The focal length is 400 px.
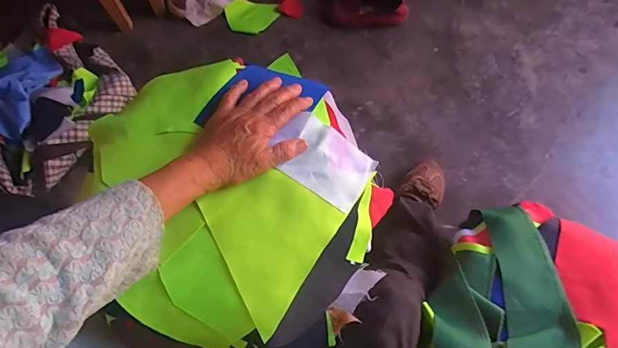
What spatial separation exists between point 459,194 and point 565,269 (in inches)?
16.18

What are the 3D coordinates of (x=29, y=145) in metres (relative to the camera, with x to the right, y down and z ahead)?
(-0.620, -0.063, 0.874)

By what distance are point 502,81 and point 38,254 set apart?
103.9 cm

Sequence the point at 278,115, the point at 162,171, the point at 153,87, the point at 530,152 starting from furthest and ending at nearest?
the point at 530,152 → the point at 153,87 → the point at 278,115 → the point at 162,171

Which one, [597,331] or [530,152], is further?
[530,152]

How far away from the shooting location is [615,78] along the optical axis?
1.02 meters

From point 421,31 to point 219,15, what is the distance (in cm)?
54.5

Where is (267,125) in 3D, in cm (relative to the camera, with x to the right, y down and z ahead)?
(-4.8, -5.5, 45.0)

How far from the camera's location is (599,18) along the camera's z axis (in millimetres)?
1080

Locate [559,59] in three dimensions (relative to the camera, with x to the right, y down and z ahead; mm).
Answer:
(639, -293, 1038)

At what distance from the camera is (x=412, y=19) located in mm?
1083

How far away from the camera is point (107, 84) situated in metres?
0.96

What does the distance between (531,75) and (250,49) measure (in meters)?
0.72

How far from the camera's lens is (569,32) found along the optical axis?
106.3 centimetres

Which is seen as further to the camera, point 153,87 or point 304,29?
point 304,29

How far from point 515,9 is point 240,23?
755 mm

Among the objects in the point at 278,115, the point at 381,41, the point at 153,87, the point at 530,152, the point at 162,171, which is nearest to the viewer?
the point at 162,171

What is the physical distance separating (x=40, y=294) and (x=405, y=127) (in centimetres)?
83.9

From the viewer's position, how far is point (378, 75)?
103.8 centimetres

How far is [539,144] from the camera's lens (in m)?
0.96

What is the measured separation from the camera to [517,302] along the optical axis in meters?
0.50

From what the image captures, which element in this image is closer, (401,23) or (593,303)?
(593,303)

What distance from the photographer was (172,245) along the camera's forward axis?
0.41 meters
